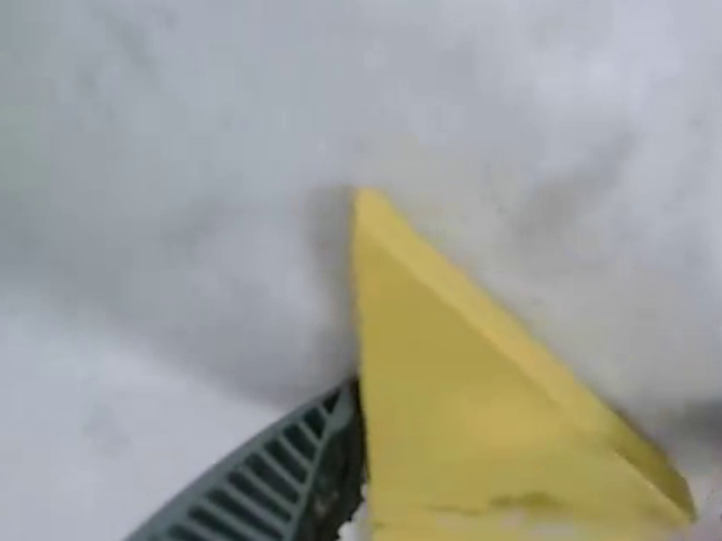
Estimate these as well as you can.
### Is the surface at (469, 538) more remote from the camera than the surface at (87, 6)?
A) No B) Yes
B

### Is the surface at (474, 450) more remote from the camera than the surface at (545, 57)?
A) Yes B) No
A

### Can you tell how far the yellow triangle @ (479, 445) is from the camera?
A) 6 centimetres B) 3 centimetres C) 11 centimetres D) 1 centimetre
C

### Give me the depth of the surface at (166, 219).
A) 5 centimetres B) 10 centimetres
B

### Tell me the distance between the camera and the surface at (655, 338).
A) 16 centimetres B) 11 centimetres
B

### I want to know how far the surface at (616, 436) is from the camera.
A) 44 centimetres B) 11 centimetres C) 22 centimetres D) 5 centimetres
B

